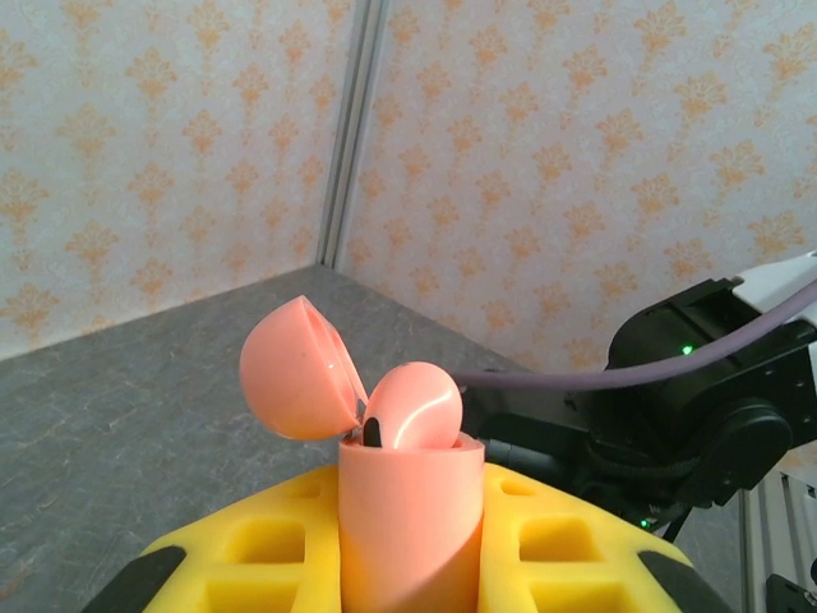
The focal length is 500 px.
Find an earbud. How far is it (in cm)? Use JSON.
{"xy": [415, 402], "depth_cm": 7.3}
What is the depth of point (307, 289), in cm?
80.8
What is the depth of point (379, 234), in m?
0.889
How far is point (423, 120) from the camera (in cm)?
78.5
